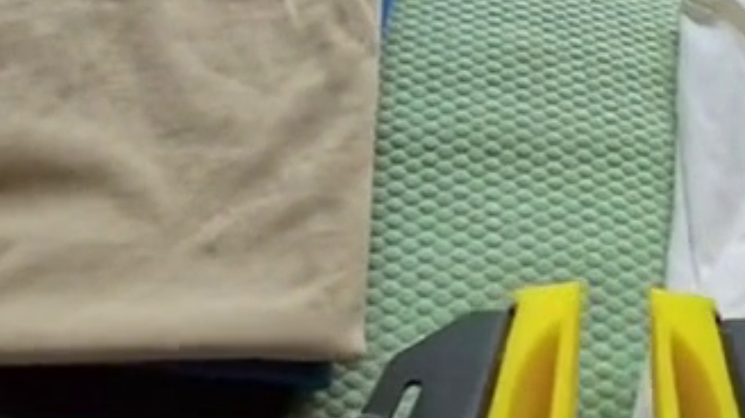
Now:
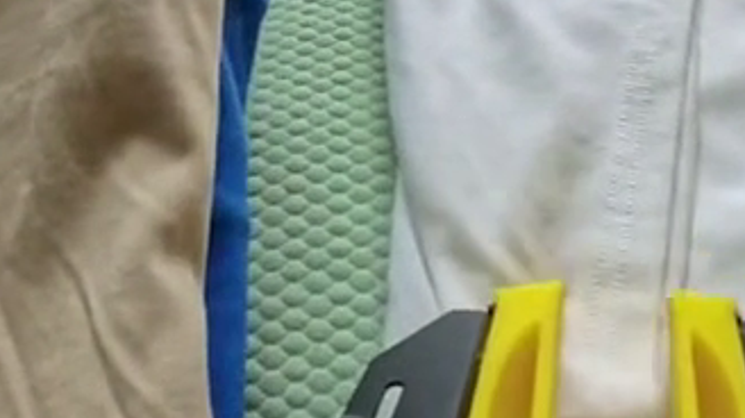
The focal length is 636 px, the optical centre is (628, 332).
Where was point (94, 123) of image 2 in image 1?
out of view
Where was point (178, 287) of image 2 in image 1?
out of view
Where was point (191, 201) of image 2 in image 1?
out of view
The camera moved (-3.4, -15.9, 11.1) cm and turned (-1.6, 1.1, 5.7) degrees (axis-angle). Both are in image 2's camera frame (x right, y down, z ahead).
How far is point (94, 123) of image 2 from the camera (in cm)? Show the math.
In image 1: out of view, so can't triangulate
Depth ≈ 11.1 cm
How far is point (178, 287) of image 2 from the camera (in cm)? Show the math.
In image 1: out of view, so can't triangulate
Depth ≈ 11.9 cm
